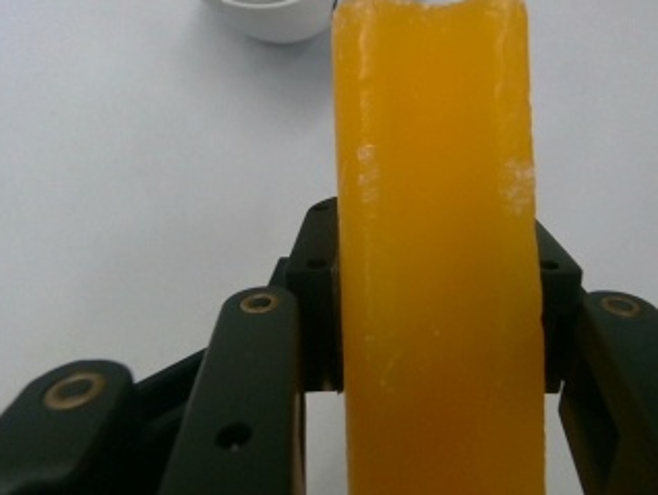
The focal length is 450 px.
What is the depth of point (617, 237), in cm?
21.9
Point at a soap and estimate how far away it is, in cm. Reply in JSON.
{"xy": [431, 98], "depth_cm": 7.5}
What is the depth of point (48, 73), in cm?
22.3
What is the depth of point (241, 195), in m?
0.21
